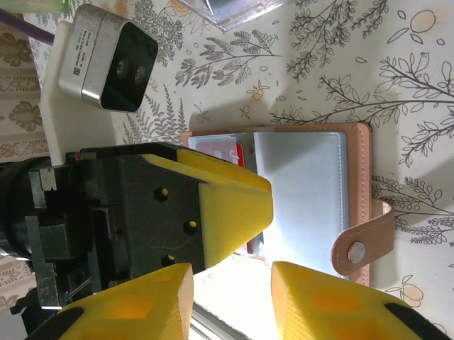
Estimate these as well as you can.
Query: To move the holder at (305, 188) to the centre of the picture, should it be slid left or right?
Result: left
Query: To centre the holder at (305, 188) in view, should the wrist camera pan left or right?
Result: right
